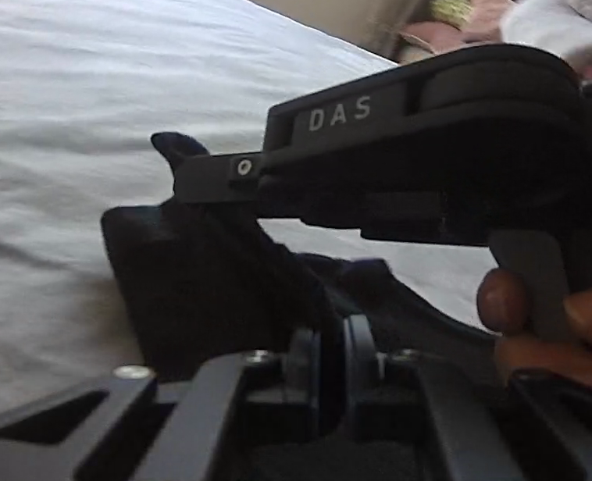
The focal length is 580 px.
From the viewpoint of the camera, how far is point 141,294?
8.36 inches

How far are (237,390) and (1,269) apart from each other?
0.512 ft

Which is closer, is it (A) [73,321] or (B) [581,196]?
(B) [581,196]

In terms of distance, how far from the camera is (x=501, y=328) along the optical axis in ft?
0.535

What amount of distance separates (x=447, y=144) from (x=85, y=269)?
0.165 meters

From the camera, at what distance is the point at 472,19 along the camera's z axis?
1611mm

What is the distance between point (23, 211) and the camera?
24.5 centimetres

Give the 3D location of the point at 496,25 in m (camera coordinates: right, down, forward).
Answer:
(0.566, -0.604, 1.505)

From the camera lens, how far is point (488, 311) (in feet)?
0.542

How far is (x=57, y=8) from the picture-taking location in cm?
54.3

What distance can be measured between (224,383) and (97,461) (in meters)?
0.027

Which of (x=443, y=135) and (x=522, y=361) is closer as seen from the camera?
(x=443, y=135)

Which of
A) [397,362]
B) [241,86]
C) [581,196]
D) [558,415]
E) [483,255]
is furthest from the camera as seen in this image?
[241,86]

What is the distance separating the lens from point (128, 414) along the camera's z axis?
3.29 inches

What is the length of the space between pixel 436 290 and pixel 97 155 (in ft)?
0.741

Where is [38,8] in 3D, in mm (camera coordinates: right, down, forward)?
(-264, -229, 517)

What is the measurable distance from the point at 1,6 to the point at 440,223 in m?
0.480

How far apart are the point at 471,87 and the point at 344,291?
199mm

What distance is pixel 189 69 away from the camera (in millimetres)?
558

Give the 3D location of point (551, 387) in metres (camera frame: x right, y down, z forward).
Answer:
(0.042, 0.025, 0.088)

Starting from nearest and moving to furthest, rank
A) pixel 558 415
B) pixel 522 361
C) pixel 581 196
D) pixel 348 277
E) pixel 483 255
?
pixel 558 415, pixel 581 196, pixel 522 361, pixel 348 277, pixel 483 255

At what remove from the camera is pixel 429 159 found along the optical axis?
136 mm

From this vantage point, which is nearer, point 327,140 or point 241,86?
point 327,140
